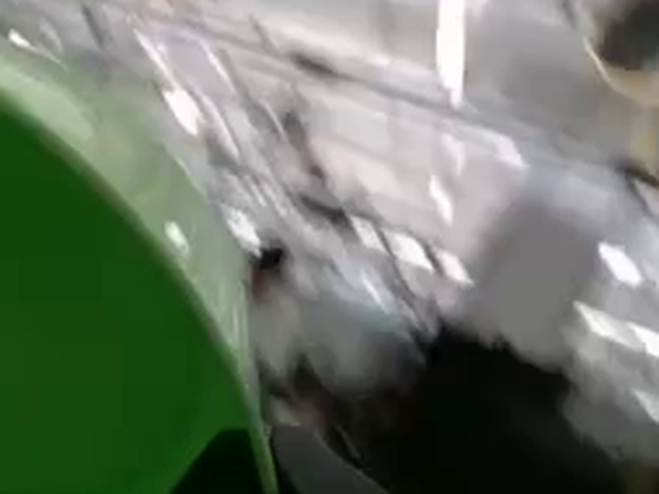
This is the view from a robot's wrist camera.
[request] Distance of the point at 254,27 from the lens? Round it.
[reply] 2.8 m
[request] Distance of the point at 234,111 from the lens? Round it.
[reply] 3.0 m
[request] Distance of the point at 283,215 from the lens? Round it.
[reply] 3.3 m
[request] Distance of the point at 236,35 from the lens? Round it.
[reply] 2.9 m
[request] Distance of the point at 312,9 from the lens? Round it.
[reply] 2.7 m
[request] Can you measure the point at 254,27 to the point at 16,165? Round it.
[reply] 2.8 m
